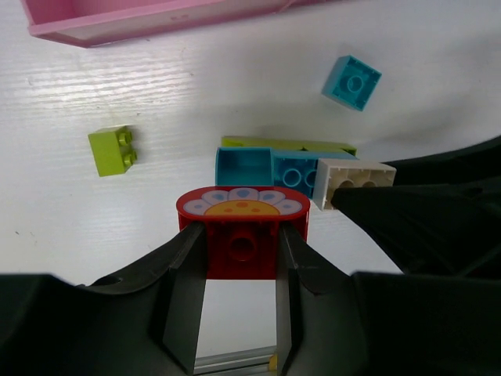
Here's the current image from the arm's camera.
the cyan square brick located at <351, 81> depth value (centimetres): 24
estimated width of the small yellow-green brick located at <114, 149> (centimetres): 3
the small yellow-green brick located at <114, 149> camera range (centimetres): 22
